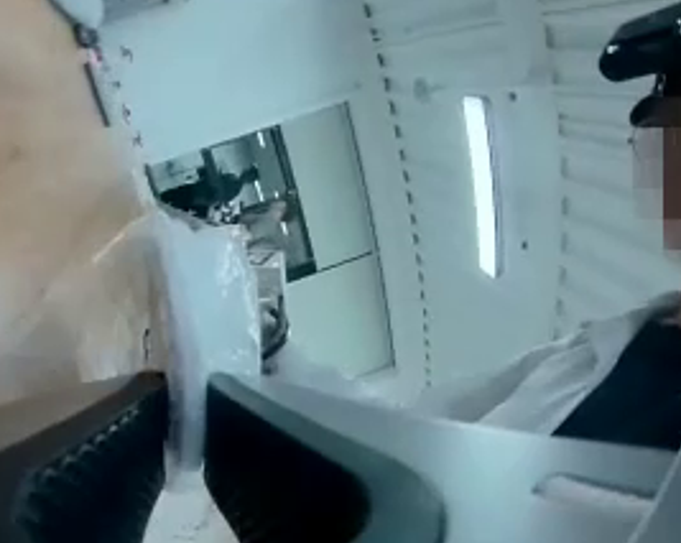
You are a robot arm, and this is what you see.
The scene depth at the spot at pixel [462, 77] is nine feet.
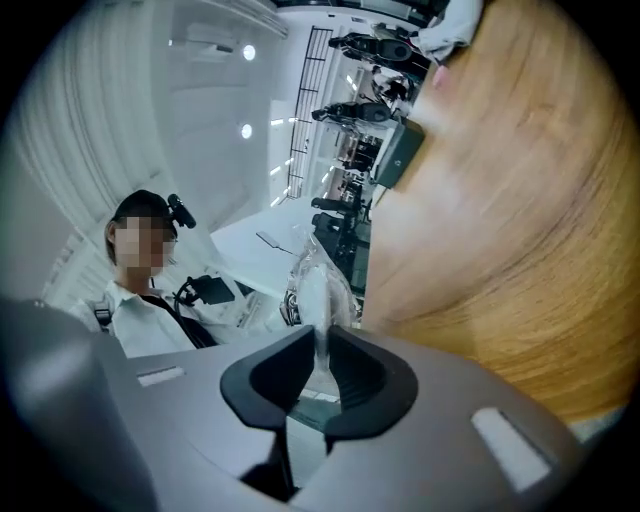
The scene depth at the spot at pixel [238, 149] is fourteen feet.
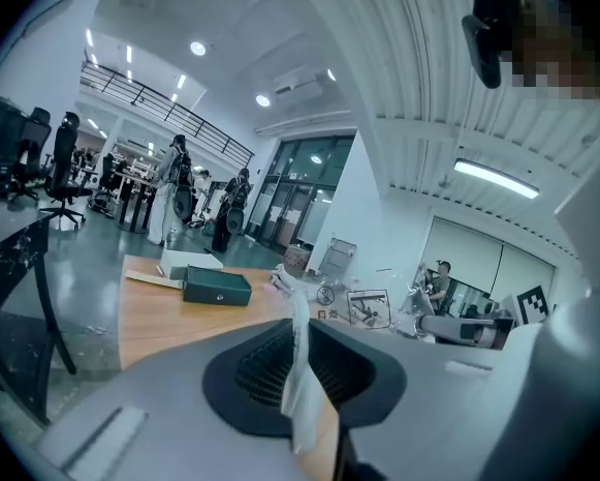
The scene depth at the spot at pixel [344, 184] is twelve feet.
